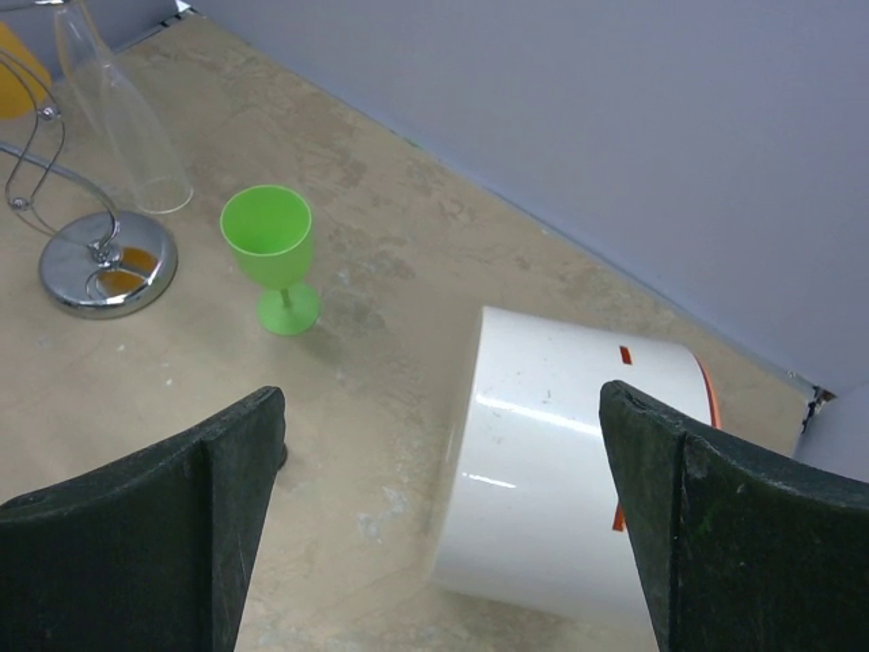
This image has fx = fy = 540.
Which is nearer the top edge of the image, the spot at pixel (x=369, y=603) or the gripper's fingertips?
The gripper's fingertips are nearer the top of the image than the spot at pixel (x=369, y=603).
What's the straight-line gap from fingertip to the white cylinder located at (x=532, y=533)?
22.4 cm away.
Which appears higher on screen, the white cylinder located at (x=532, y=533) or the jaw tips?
In the frame, the jaw tips appear higher than the white cylinder located at (x=532, y=533).
